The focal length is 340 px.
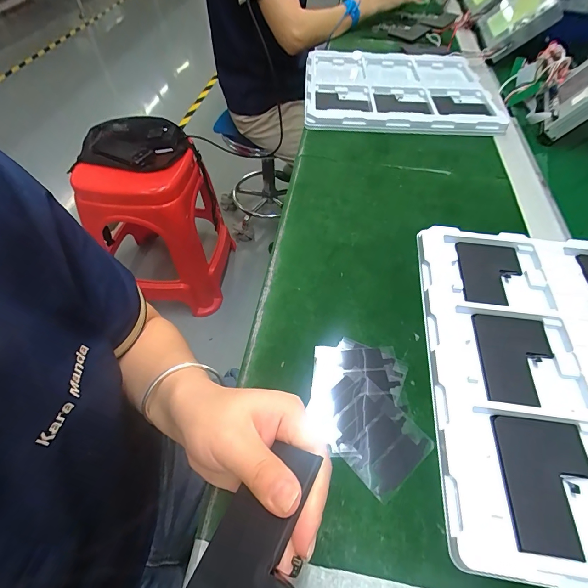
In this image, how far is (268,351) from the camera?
1.042 feet

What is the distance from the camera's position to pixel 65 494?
0.236 metres

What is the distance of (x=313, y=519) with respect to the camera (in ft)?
0.537

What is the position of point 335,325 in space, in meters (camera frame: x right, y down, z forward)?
(0.040, 0.031, 0.336)

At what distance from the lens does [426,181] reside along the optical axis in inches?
18.53

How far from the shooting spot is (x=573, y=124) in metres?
0.504

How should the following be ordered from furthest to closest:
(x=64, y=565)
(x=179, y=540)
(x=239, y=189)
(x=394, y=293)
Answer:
(x=239, y=189) > (x=179, y=540) > (x=394, y=293) > (x=64, y=565)

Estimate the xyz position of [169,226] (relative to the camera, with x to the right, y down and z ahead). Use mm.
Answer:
(-384, -208, 1061)

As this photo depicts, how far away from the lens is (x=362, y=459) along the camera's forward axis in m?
0.263

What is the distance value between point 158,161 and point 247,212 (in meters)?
0.498

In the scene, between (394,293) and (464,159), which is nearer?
(394,293)

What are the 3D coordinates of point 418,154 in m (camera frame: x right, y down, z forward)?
(0.195, -0.220, 0.542)

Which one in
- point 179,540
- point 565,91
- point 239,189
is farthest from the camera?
point 239,189

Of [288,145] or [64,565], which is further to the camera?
[288,145]

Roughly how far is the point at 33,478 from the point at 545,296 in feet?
1.500

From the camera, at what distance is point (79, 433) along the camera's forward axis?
24.1cm

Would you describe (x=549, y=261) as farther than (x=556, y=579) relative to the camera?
Yes

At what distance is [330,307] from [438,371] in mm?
115

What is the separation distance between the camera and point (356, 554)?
23.0 cm

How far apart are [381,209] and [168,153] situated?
0.752m

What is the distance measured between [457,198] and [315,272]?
0.777 feet

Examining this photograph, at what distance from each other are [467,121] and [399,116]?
10.7 cm

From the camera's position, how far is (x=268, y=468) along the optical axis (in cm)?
17.1
